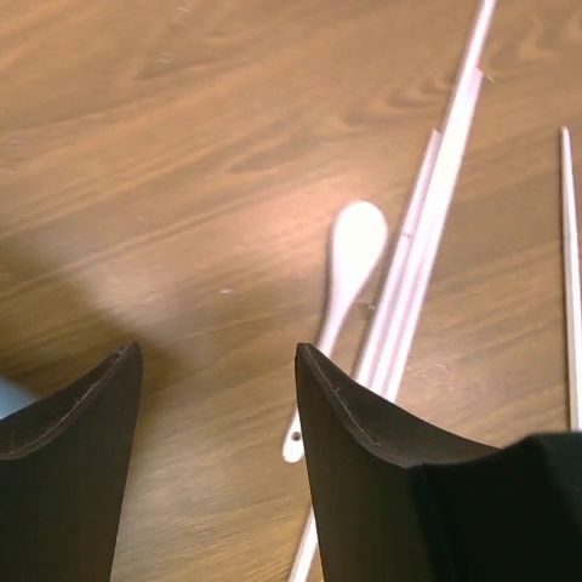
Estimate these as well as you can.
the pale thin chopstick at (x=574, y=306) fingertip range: 0.181 metres.
